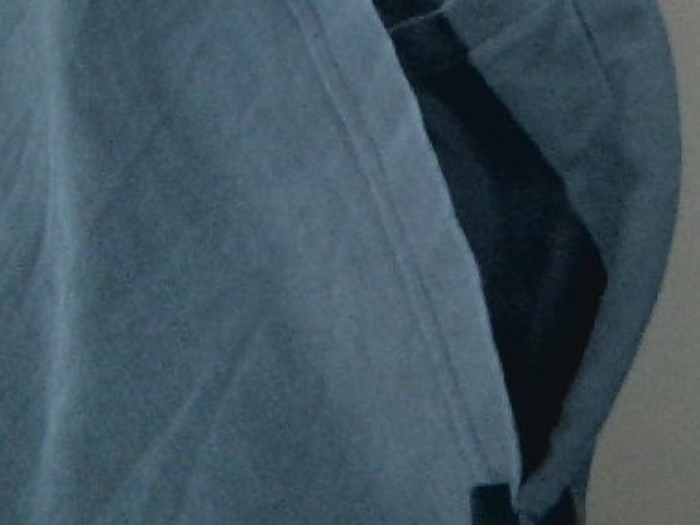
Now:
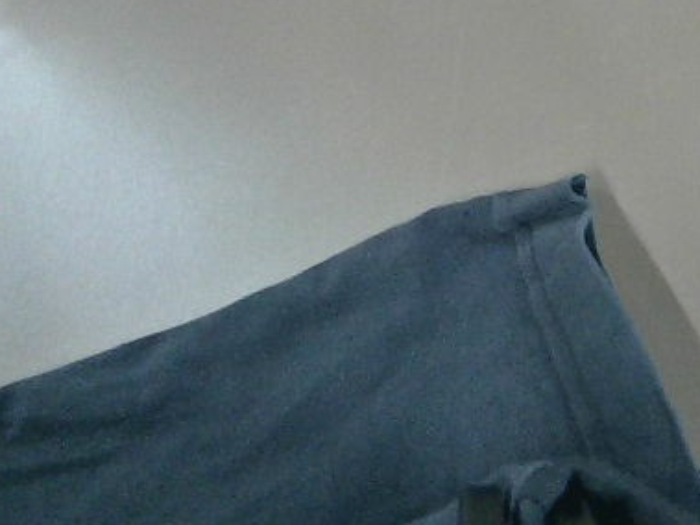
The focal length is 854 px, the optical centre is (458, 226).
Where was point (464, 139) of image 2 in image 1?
out of view
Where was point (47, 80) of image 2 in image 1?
out of view
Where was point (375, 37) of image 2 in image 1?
out of view
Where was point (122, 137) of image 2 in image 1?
out of view
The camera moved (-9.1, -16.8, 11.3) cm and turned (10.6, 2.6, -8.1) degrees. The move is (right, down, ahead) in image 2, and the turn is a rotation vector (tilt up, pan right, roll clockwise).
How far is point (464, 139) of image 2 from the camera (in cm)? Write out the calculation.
Same point in image 1: out of view, so can't triangulate
Depth: about 25.1 cm
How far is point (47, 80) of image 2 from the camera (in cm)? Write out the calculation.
Same point in image 1: out of view, so can't triangulate
Depth: about 30.4 cm
